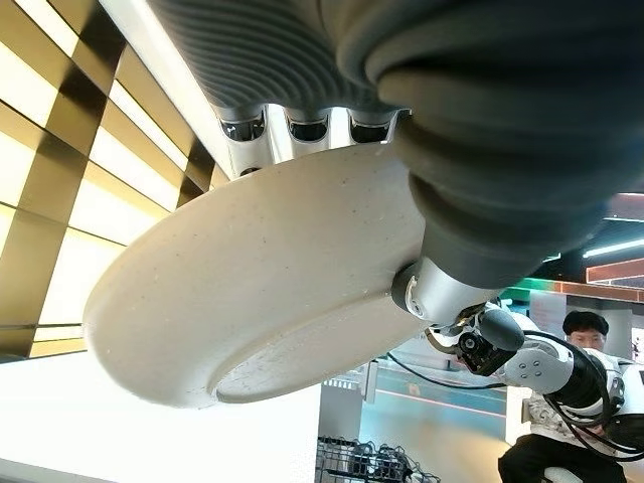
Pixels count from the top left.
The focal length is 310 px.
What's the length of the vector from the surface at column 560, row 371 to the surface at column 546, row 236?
0.400 meters
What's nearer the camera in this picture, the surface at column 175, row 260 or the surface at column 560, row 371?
The surface at column 175, row 260
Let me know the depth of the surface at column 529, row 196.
0.057 meters
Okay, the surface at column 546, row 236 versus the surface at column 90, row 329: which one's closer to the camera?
The surface at column 546, row 236
